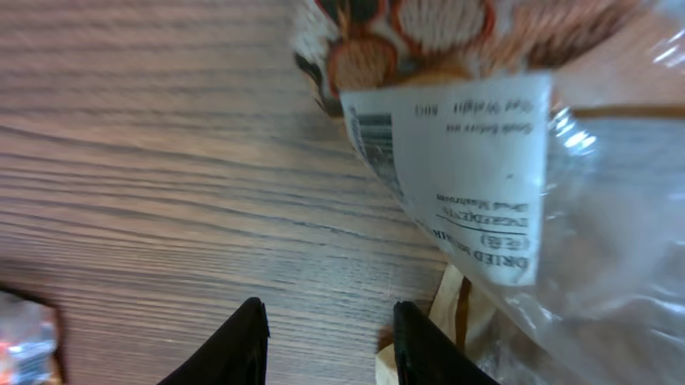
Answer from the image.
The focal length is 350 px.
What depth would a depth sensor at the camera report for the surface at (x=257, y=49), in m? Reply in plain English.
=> In this image, the depth of the surface at (x=257, y=49) is roughly 0.124 m.
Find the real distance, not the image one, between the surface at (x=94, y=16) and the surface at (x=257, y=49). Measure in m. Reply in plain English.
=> The distance of the surface at (x=94, y=16) from the surface at (x=257, y=49) is about 0.059 m.
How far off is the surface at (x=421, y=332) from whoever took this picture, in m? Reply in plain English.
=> From the viewpoint of this photo, the surface at (x=421, y=332) is 0.074 m away.
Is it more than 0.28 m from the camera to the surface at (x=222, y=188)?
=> nope
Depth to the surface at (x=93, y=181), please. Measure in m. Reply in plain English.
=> The distance between the camera and the surface at (x=93, y=181) comes out to 0.149 m.
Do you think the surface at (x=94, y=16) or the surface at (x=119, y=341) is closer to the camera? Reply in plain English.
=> Between the surface at (x=94, y=16) and the surface at (x=119, y=341), the one closer to the camera is the surface at (x=94, y=16).
